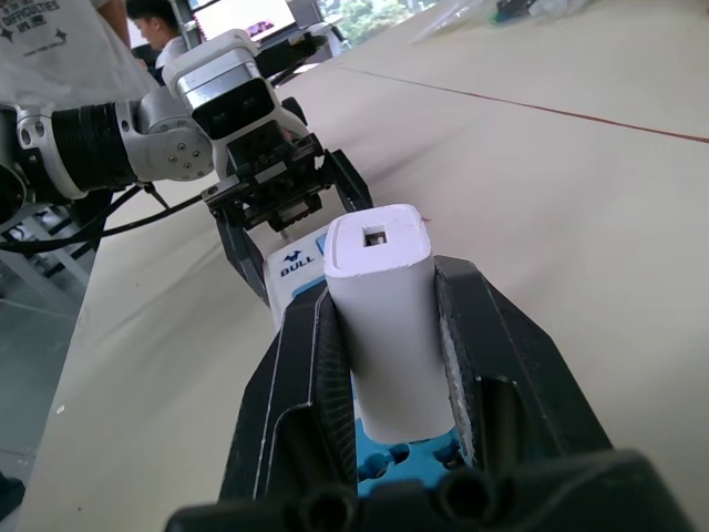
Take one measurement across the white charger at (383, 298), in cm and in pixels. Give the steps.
Physical size ~ 5.3 cm
Edges: (369, 210), (408, 442)
Size in the image = sqrt((408 - 369)**2 + (442 - 210)**2) = 235 px
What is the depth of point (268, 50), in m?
0.233
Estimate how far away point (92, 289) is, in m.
0.400
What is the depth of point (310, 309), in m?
0.080
